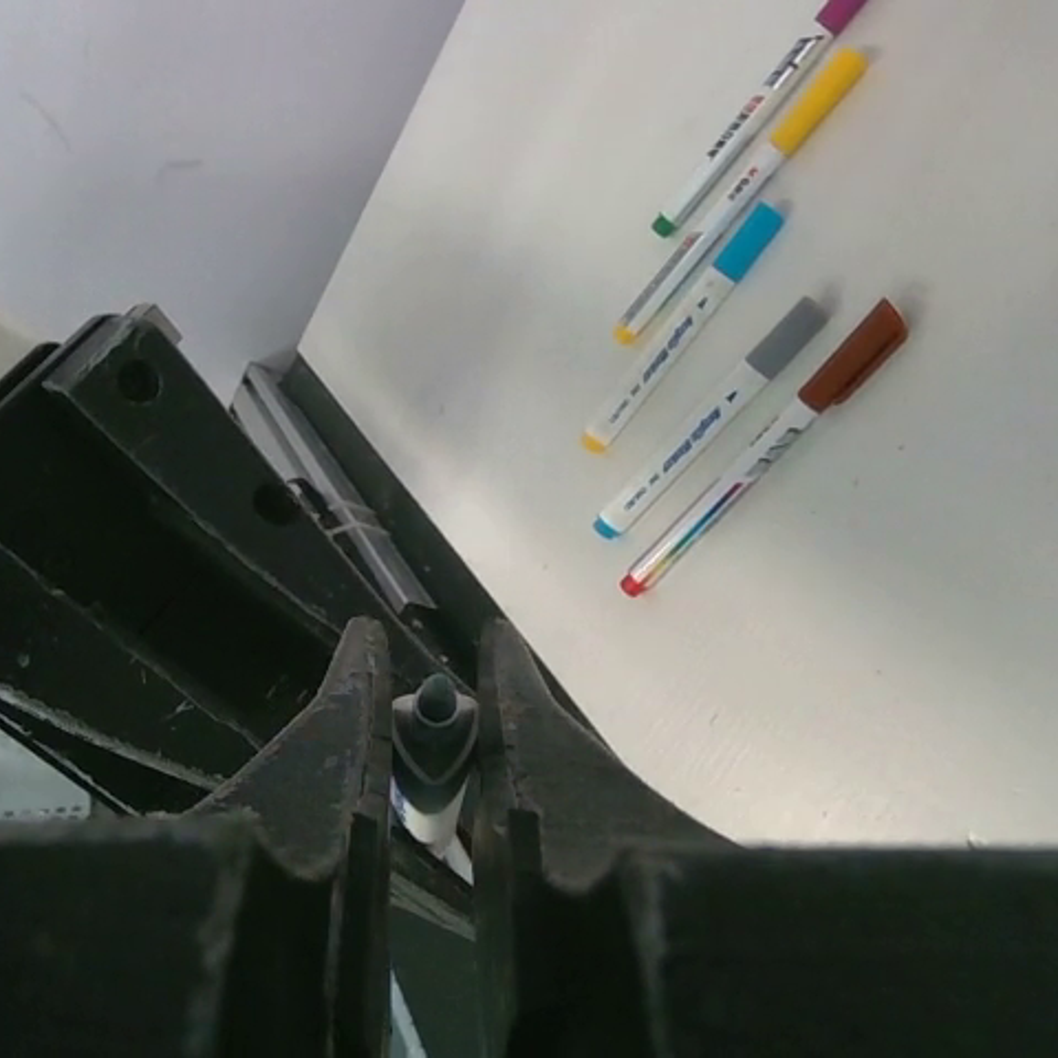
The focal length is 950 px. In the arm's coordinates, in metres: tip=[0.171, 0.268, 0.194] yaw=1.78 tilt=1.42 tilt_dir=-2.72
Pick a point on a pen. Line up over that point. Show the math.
Pen: pixel (876, 340)
Spot straight below the gripper: (1025, 763)
Error right in the image: about -0.013 m
Error up in the image: about 0.141 m
Image right, in the arm's axes = (cos(yaw), sin(yaw)) = (cos(1.78), sin(1.78)) = (-0.208, 0.978)
Image up, in the arm's axes = (-sin(yaw), cos(yaw)) = (-0.978, -0.208)
Move = error right * image right + error up * image up = -0.013 * (-0.208, 0.978) + 0.141 * (-0.978, -0.208) = (-0.135, -0.042) m
Goal = tip + move = (0.171, 0.268) + (-0.135, -0.042) = (0.036, 0.226) m
Length of the move = sqrt((-0.135)^2 + (-0.042)^2) = 0.141 m
Already lined up (within 0.02 m)? 0.141 >= 0.02, so no
